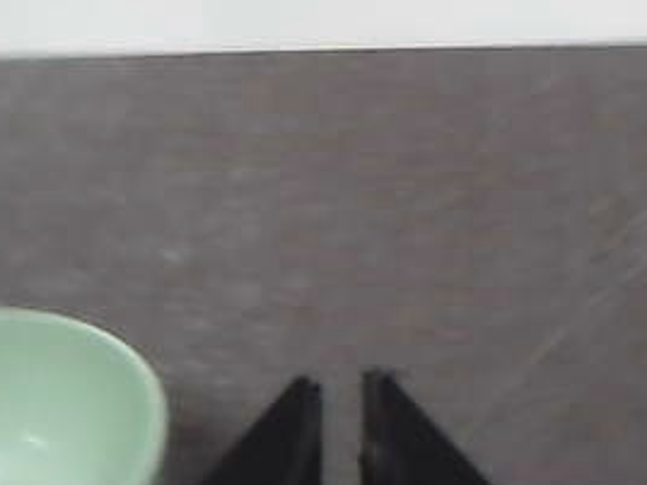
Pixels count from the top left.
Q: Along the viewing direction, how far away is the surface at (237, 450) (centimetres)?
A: 10.8 cm
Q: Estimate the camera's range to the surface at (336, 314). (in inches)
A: 17.5 in
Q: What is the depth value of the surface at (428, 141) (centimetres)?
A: 59.2 cm
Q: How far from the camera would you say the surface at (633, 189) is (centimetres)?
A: 53.4 cm
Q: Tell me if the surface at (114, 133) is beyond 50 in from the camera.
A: no
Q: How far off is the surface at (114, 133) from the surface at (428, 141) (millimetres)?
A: 176 mm
